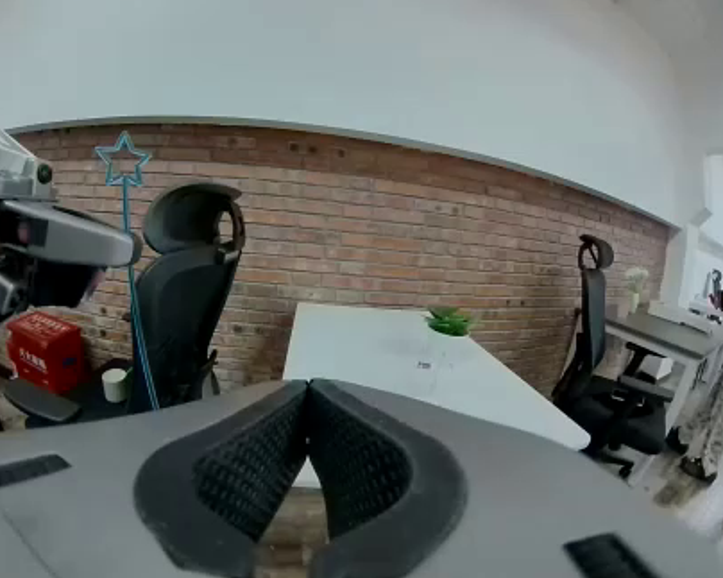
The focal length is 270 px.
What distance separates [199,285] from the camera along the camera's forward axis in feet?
1.85

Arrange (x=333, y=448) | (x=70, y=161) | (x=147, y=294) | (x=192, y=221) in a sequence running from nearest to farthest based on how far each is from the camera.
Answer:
1. (x=333, y=448)
2. (x=147, y=294)
3. (x=192, y=221)
4. (x=70, y=161)

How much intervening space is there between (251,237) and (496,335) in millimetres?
1322

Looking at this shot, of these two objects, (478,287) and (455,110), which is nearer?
(455,110)

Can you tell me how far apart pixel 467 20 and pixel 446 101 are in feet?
1.55

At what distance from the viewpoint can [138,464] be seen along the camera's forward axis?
4.0 cm

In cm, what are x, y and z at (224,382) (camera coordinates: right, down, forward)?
(-61.7, 45.2, 114.1)

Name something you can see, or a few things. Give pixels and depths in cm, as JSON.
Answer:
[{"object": "small potted plant", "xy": [450, 323], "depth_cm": 71.2}, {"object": "small white cup", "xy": [111, 383], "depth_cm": 64.8}]

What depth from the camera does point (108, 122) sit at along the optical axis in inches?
26.03

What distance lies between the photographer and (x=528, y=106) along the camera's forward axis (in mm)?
1029

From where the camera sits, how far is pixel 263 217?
3.282ft

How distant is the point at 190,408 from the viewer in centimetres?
6.9

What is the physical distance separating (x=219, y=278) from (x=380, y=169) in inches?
30.68

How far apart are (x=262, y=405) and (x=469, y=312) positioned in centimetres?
139.1

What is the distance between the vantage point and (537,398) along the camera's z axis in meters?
0.61

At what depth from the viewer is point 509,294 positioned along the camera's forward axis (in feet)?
4.56

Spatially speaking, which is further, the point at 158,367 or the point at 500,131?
the point at 500,131

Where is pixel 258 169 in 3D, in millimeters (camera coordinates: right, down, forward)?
(-399, -474, 948)
